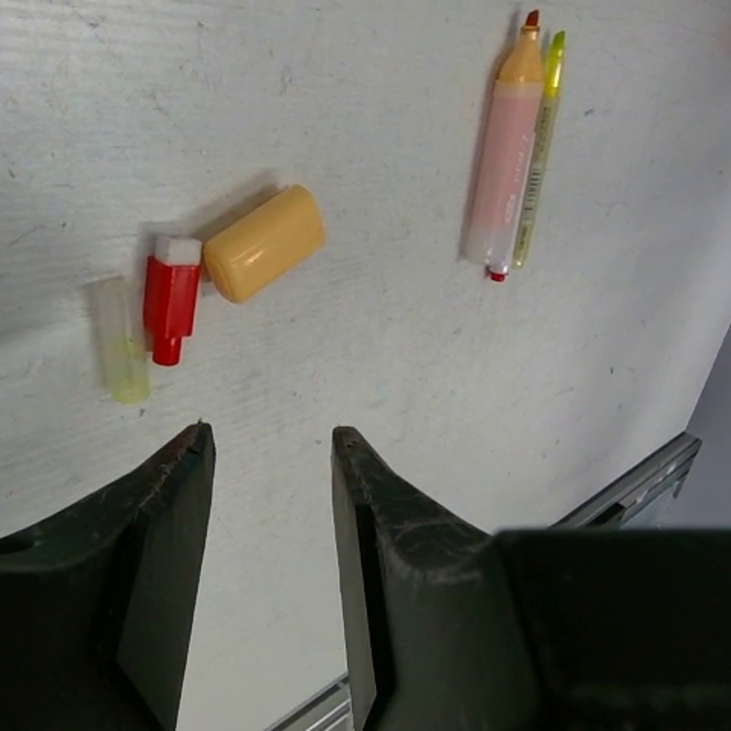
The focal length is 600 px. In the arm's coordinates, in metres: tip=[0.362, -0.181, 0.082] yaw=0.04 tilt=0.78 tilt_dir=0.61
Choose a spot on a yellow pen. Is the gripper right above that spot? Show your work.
Yellow pen: at (555, 60)
Where the gripper would land: (157, 356)
Gap right in the picture ~ 0.198 m
Gap up in the picture ~ 0.081 m
Picture right, in the arm's axes = (cos(yaw), sin(yaw)) = (cos(0.04), sin(0.04)) = (0.999, 0.040)
Picture up, in the arm's axes = (-sin(yaw), cos(yaw)) = (-0.040, 0.999)
Move = gap right * picture right + gap up * picture up = 0.198 * (0.999, 0.040) + 0.081 * (-0.040, 0.999) = (0.195, 0.089) m
Target = tip + move = (0.362, -0.181) + (0.195, 0.089) = (0.557, -0.092) m
Length of the move = sqrt(0.195**2 + 0.089**2) = 0.214 m
Lined up (within 0.02 m)? 0.214 >= 0.02, so no
